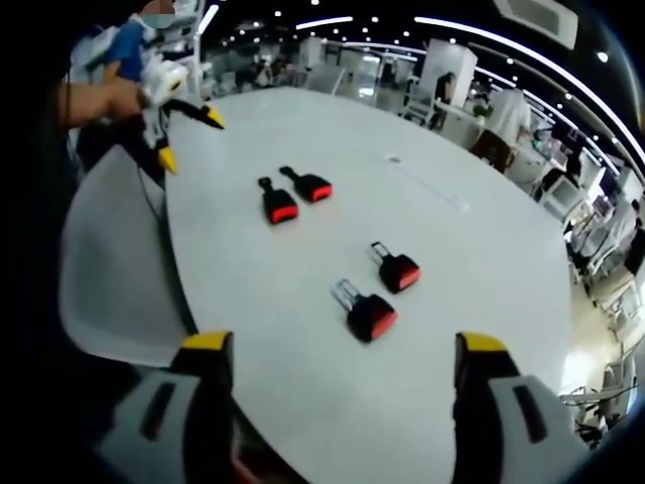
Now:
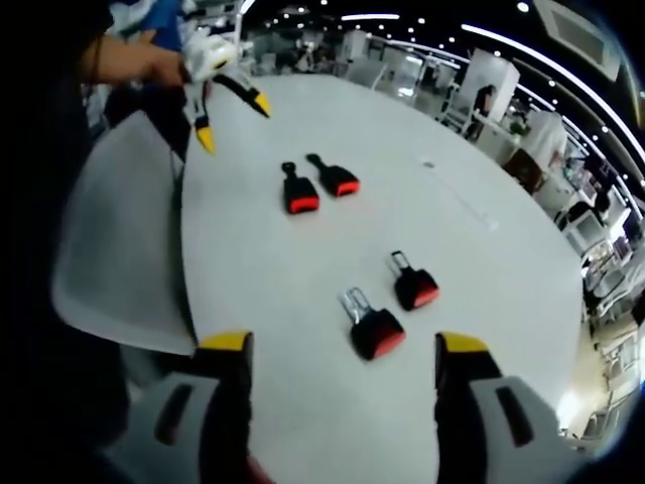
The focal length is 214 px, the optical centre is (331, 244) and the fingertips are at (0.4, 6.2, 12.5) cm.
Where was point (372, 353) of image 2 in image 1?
[369, 335]
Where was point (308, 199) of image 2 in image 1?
[287, 208]
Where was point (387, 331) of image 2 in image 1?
[379, 313]
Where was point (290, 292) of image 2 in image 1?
[284, 293]
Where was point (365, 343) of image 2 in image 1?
[361, 327]
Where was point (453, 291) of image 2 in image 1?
[434, 271]
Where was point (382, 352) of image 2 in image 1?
[378, 333]
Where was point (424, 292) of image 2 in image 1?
[407, 274]
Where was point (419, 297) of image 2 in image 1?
[403, 279]
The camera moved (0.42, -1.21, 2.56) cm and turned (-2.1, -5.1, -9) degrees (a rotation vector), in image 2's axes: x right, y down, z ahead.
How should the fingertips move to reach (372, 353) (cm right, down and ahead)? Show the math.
Same point in image 1: (369, 335)
Lens distortion: too large to triangulate
Depth by eye ≈ 20.3 cm
Right of the camera ≈ 4.3 cm
Down from the camera ≈ 11.6 cm
From the fingertips = (right, down, depth) - fingertips = (4.3, 11.6, 20.3) - (0.4, 6.2, 12.5) = (3.9, 5.4, 7.8) cm
Between the fingers? no
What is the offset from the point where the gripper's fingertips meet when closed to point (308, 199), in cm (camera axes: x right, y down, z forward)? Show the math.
Same point in image 1: (287, 208)
Lens distortion: small
With the camera's turn undone = (287, 208) rotated by (2.1, 5.1, 9) degrees = (313, 195)
Shift in x = 313 - 308 = 5 px, too small to triangulate
Depth by eye ≈ 32.3 cm
Right of the camera ≈ -3.5 cm
Down from the camera ≈ -7.0 cm
From the fingertips = (right, down, depth) - fingertips = (-3.5, -7.0, 32.3) - (0.4, 6.2, 12.5) = (-3.9, -13.2, 19.8) cm
Between the fingers? no
